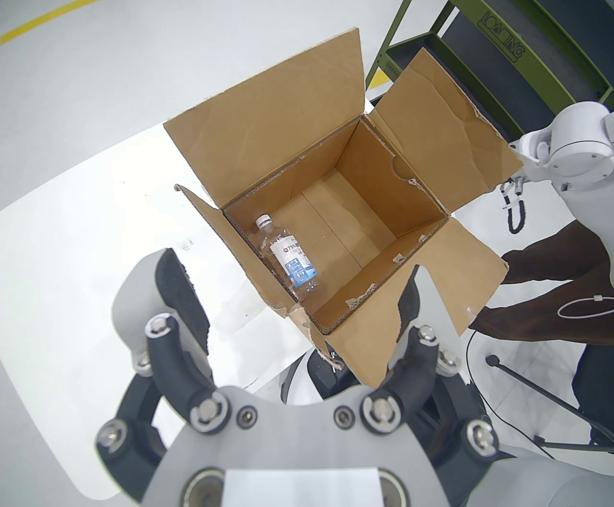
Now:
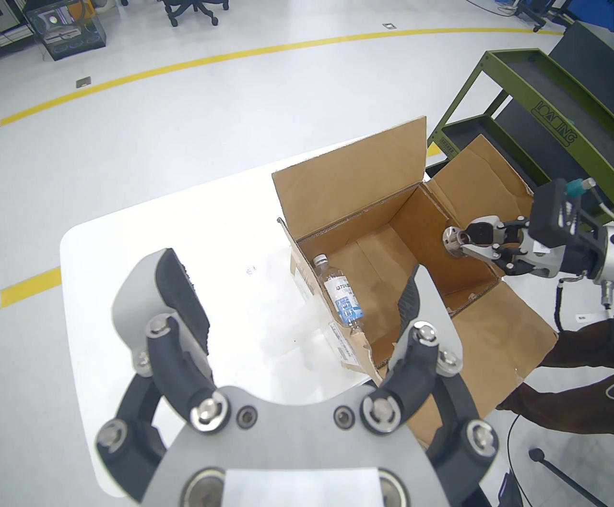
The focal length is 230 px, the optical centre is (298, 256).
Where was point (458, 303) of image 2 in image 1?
[408, 247]
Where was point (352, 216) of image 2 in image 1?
[287, 166]
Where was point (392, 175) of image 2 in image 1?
[326, 110]
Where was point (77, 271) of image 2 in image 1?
out of view
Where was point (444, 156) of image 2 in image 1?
[391, 84]
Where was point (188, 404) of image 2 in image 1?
on the gripper
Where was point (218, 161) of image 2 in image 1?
[138, 116]
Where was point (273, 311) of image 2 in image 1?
[221, 286]
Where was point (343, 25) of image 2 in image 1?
out of view
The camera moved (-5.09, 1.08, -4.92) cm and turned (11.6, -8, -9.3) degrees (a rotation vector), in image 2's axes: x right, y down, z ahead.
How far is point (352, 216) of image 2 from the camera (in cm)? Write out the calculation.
In image 1: (287, 166)
Lens distortion: small
With the camera's turn undone = (287, 166) rotated by (-11.6, 8, 9.3) degrees = (329, 218)
Shift in x = 329 - 352 = -23 px
Pixels from centre = 329 - 298 = 31 px
Depth = (focal length * move right - pixels from centre * move ahead) / shift = (230 * (-5.09) - 31 * (-4.92)) / (-23) = (-1170.7 - (-152.52)) / (-23) = -1018.18 / (-23) = 44.3 cm
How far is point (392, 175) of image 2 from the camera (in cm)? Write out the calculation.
In image 1: (326, 110)
Lens distortion: small
With the camera's turn undone = (326, 110) rotated by (-11.6, 8, 9.3) degrees = (373, 173)
Shift in x = 373 - 392 = -19 px
Pixels from centre = 373 - 298 = 75 px
Depth = (focal length * move right - pixels from centre * move ahead) / shift = (230 * (-5.09) - 75 * (-4.92)) / (-19) = (-1170.7 - (-369)) / (-19) = -801.7 / (-19) = 42.2 cm
